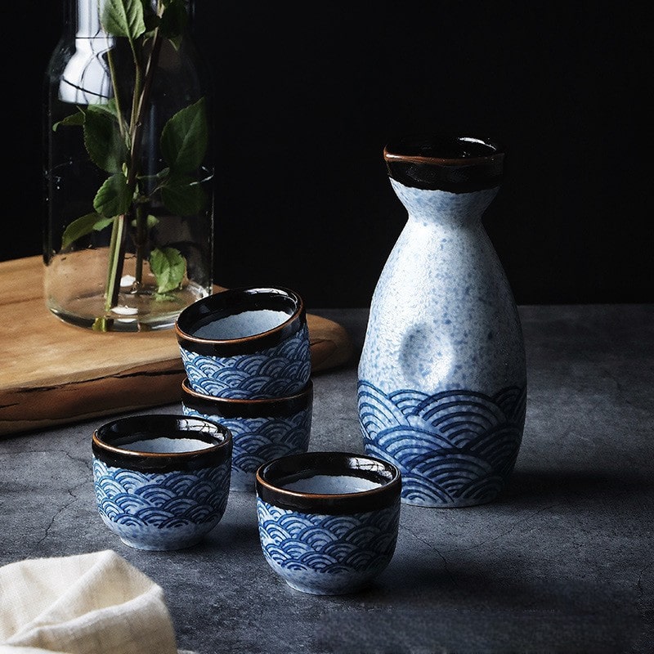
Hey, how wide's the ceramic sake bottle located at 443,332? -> 6.1 cm
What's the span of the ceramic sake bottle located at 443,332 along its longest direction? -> 14.4 cm
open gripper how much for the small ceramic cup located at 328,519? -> 5.1 cm
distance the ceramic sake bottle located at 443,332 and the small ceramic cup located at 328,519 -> 10.9 cm
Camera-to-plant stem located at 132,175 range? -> 89.5 cm
